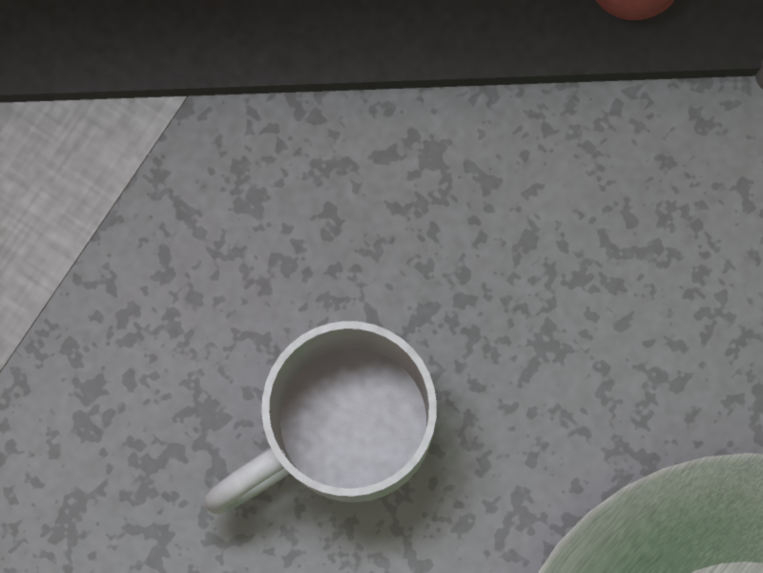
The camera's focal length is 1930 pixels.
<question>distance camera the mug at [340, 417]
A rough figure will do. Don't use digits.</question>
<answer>eight hundred fifty millimetres</answer>
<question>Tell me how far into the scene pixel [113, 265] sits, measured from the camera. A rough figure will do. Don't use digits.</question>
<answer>eight hundred sixty-five millimetres</answer>
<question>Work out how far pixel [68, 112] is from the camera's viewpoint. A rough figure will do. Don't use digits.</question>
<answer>eight hundred seventy-three millimetres</answer>
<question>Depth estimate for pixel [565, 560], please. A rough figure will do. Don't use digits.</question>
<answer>eight hundred twenty-four millimetres</answer>
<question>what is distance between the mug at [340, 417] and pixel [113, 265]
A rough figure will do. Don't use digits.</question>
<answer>one hundred twenty-three millimetres</answer>
